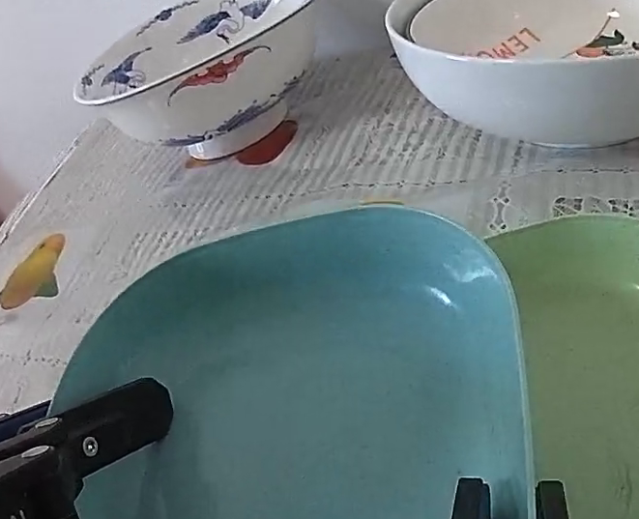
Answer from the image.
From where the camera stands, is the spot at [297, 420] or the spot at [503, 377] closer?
spot at [503, 377]

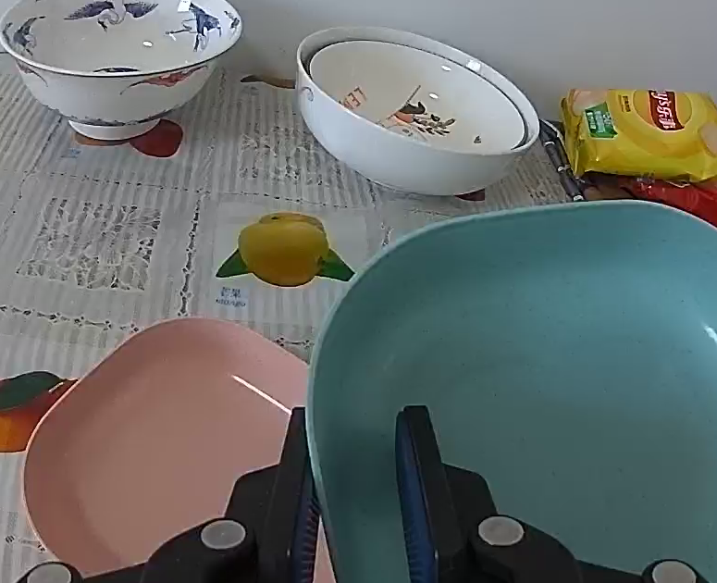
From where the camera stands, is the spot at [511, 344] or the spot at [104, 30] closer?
spot at [511, 344]

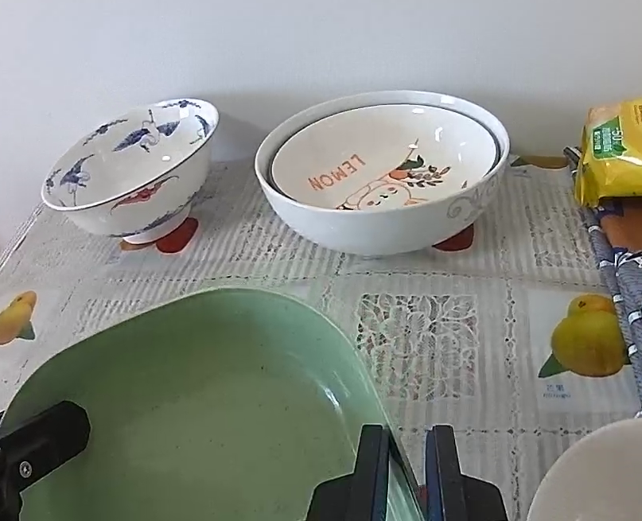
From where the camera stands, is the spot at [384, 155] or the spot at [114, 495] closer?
spot at [114, 495]

